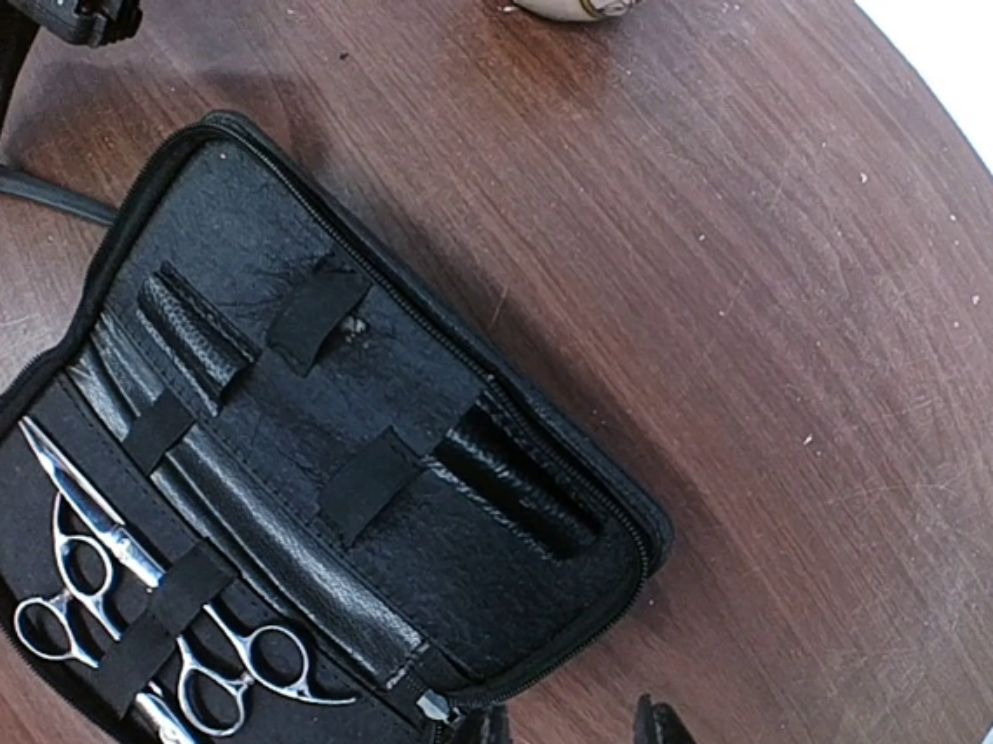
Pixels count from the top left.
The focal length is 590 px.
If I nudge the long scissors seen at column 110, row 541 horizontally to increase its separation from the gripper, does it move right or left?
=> left
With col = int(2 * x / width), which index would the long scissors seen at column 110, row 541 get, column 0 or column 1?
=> column 0
